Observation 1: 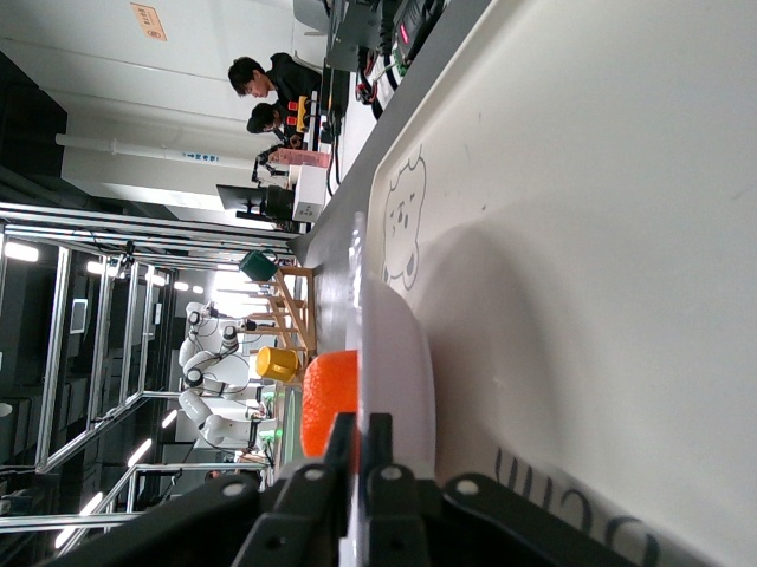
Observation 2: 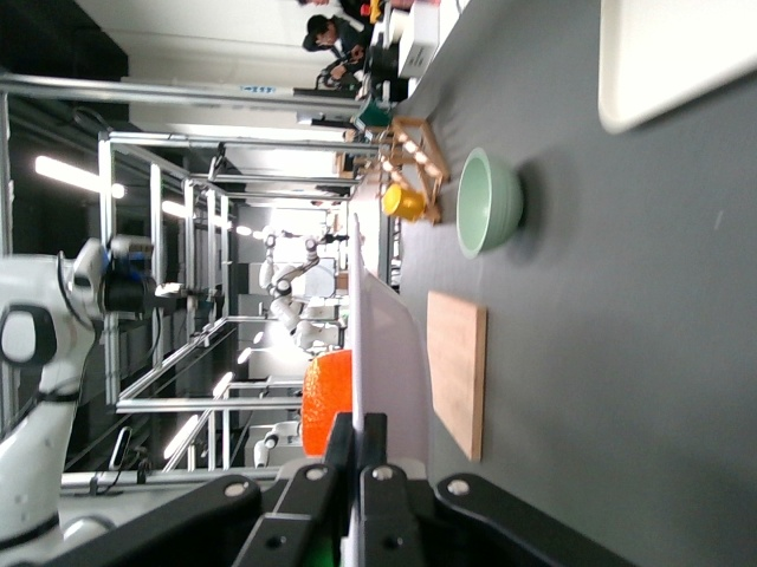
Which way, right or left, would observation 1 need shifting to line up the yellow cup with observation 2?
right
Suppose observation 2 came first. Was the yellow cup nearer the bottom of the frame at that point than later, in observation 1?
no
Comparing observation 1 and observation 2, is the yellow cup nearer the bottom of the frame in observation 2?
no
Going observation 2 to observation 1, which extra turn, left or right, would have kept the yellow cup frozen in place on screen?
left
